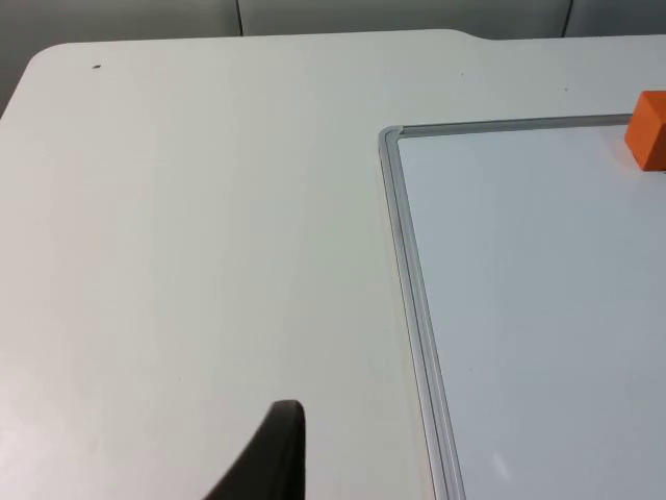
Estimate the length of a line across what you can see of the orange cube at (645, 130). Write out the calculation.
Physical span ≈ 6.7 cm
Edges: (645, 91), (645, 170)
Span in the image = 170 - 91 = 79 px
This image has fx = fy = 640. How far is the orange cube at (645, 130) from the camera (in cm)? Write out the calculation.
Distance = focal length × physical span / span in the image = 640 × 6.7 / 79 = 54.3 cm
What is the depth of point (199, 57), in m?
0.705
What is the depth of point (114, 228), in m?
0.524
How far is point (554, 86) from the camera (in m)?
0.661
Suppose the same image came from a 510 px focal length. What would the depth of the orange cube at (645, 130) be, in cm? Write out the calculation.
Distance = focal length × physical span / span in the image = 510 × 6.7 / 79 = 43.3 cm
